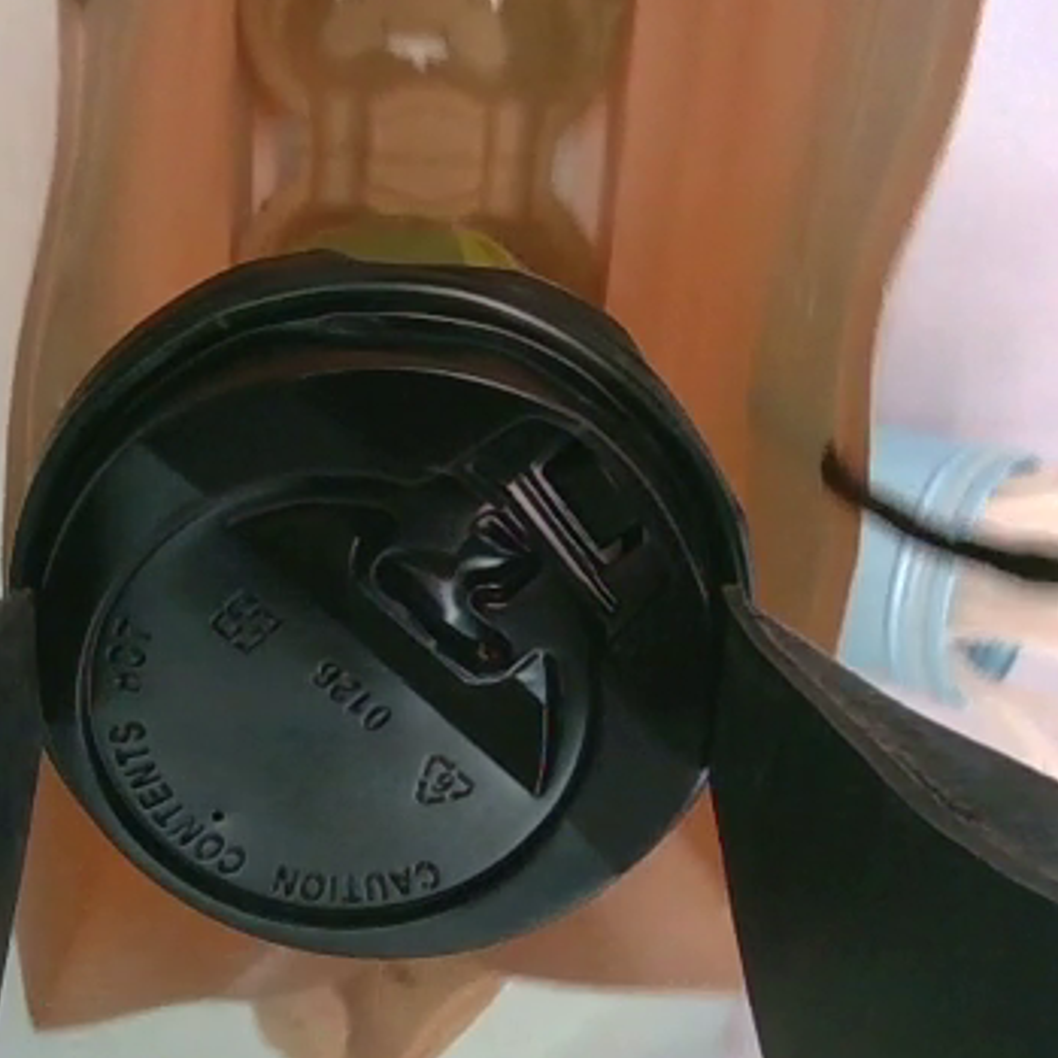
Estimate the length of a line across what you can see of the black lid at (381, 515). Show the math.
Real size ≈ 7.9 cm
Opposite edges: (350, 957), (399, 267)
Size in the image = √((399 - 350)² + (957 - 267)²) = 692 px
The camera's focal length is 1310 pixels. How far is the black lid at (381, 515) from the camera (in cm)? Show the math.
Distance = focal length · real size / size in the image = 1310 · 7.9 / 692 = 15.0 cm
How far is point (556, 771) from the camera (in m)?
0.147
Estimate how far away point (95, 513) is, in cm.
14.0
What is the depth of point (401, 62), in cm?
30.6
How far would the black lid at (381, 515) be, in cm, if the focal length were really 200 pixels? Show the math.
Distance = focal length · real size / size in the image = 200 · 7.9 / 692 = 2.3 cm
